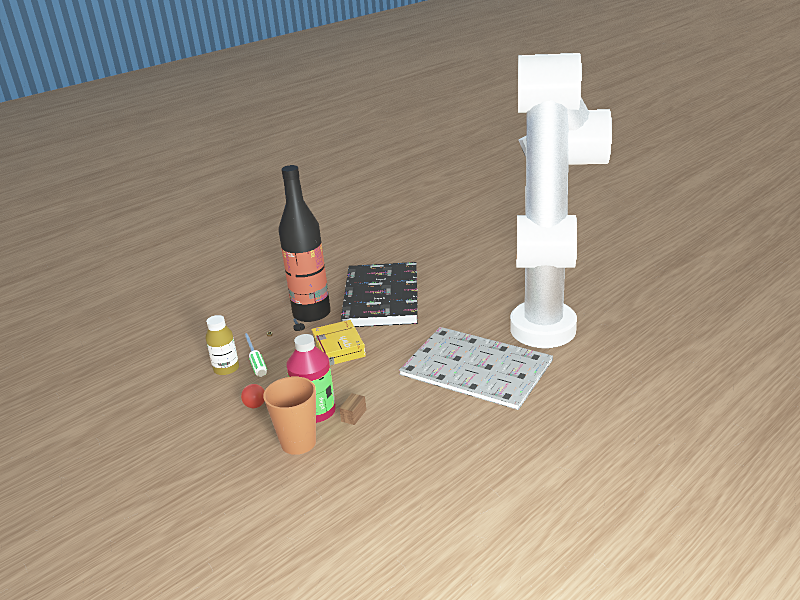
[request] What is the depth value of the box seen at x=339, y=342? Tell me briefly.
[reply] Looks like 1.36m.
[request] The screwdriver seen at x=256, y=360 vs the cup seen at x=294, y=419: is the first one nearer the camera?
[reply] No
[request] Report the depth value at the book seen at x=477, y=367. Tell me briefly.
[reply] 1.30m from the camera.
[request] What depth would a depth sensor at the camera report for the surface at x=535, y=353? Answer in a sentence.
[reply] That's 1.32m.
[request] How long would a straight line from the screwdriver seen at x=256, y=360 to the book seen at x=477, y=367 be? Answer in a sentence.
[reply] They're about 0.39m apart.
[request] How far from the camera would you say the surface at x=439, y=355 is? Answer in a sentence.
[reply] I'd say 1.34m.
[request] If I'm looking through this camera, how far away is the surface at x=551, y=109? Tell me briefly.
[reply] Depth: 1.22m.
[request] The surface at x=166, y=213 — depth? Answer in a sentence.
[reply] It's about 1.99m away.
